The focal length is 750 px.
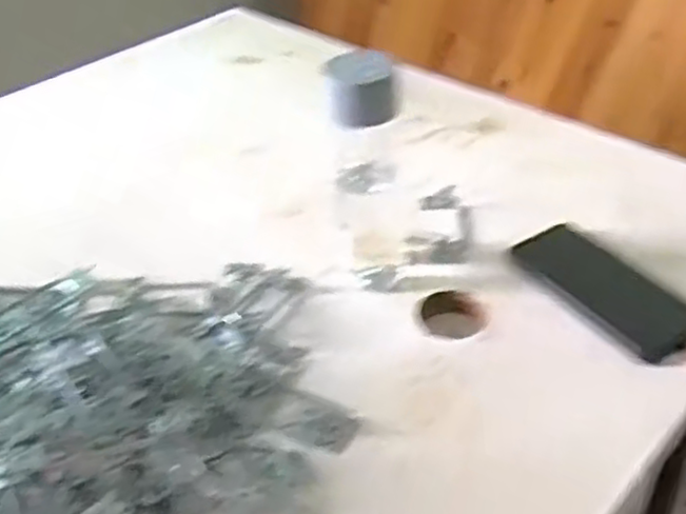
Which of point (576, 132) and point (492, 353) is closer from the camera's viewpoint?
point (492, 353)

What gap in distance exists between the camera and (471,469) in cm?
49.1

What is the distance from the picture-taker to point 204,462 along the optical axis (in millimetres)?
495

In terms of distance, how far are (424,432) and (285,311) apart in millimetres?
168

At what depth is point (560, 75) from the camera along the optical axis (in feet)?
4.758

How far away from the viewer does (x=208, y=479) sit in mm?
487

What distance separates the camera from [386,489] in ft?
1.606

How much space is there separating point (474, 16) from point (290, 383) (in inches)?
44.33

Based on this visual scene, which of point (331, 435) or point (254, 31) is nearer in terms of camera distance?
point (331, 435)

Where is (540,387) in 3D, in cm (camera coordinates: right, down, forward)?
(14.3, 9.5, 53.4)

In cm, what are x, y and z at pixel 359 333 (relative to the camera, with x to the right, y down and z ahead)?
(1.4, 6.2, 60.2)

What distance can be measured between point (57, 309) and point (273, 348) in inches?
7.08

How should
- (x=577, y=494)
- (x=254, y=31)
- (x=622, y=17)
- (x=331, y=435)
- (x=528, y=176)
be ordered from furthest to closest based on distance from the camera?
(x=622, y=17), (x=254, y=31), (x=528, y=176), (x=331, y=435), (x=577, y=494)

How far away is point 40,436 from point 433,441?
0.848ft

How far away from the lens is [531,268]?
0.642 m

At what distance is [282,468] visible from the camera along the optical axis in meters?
0.505

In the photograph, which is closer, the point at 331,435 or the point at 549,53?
the point at 331,435

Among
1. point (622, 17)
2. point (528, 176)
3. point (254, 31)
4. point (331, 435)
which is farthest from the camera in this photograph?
point (622, 17)

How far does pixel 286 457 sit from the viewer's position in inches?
20.11

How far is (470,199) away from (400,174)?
3.28 inches

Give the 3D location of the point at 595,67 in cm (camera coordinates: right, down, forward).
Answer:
(48.9, -36.6, 141.5)

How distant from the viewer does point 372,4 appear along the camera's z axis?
154.7 centimetres

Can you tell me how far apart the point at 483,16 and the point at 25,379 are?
47.17 inches
